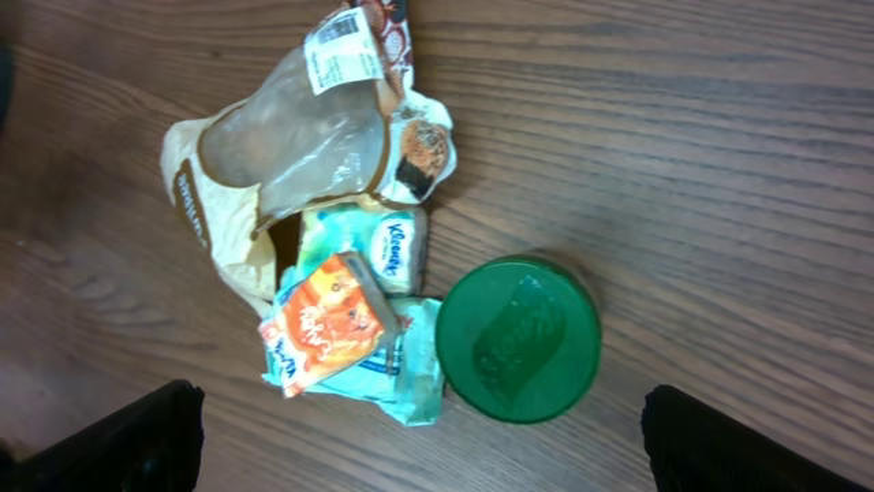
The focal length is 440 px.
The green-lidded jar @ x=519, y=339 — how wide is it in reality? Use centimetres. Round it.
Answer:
about 6 cm
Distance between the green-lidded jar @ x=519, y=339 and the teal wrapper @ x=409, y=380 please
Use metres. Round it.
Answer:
about 0.10 m
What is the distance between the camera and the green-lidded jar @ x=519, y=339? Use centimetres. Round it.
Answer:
about 17 cm
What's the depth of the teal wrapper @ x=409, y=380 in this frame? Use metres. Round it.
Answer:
about 0.25 m
